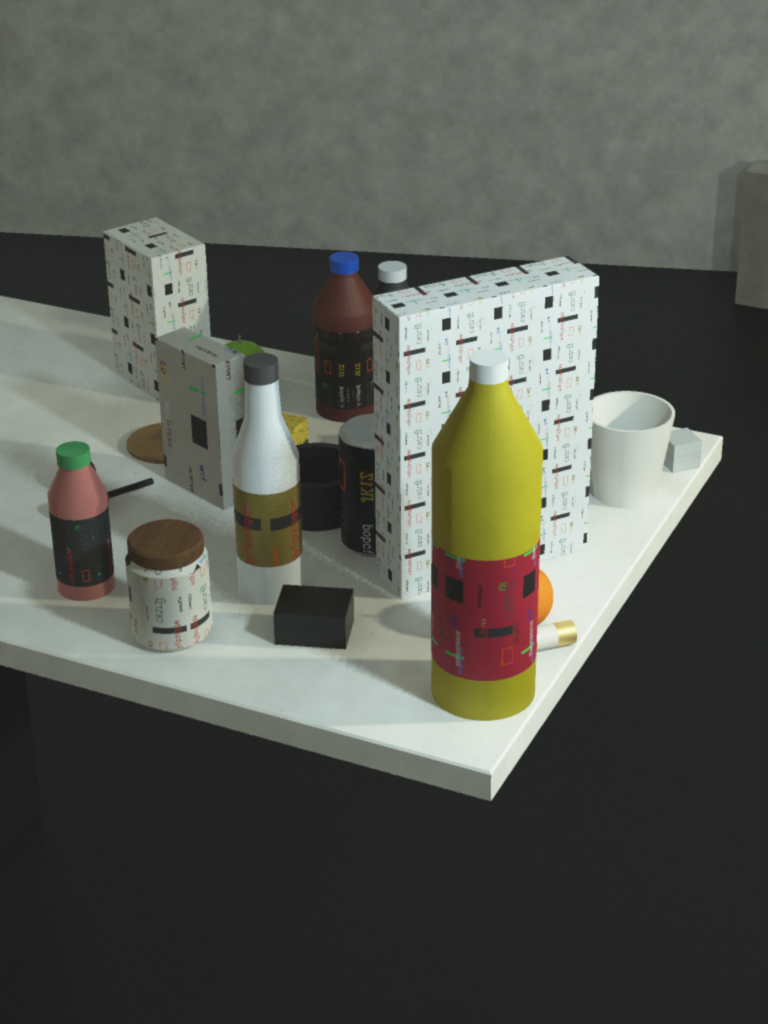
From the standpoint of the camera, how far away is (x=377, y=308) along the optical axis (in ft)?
5.59

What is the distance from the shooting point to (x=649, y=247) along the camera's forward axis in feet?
14.79

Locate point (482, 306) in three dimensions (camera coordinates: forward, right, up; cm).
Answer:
(170.0, 8.4, 17.6)

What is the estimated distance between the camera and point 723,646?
318.2cm

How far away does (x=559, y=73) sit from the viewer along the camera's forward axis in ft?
14.25

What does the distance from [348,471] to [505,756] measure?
352mm

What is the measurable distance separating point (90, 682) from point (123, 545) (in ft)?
0.66

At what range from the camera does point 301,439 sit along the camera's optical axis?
2050 millimetres

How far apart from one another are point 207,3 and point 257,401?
2.88 m

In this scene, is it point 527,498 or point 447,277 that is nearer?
point 527,498

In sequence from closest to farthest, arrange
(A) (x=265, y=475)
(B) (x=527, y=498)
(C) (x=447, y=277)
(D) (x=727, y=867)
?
(B) (x=527, y=498) < (A) (x=265, y=475) < (D) (x=727, y=867) < (C) (x=447, y=277)

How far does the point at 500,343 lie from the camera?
1726 millimetres

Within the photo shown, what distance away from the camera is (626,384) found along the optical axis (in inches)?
157.77

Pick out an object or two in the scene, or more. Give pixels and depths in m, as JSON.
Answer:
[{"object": "bottle", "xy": [80, 526], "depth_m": 1.772}, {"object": "block", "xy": [314, 616], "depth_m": 1.724}]

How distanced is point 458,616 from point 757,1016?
1.10 m

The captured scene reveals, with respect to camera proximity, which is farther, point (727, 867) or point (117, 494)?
point (727, 867)

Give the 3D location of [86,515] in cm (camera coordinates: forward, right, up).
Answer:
(176.8, -26.5, -0.3)

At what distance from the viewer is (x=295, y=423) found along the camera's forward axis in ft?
6.71
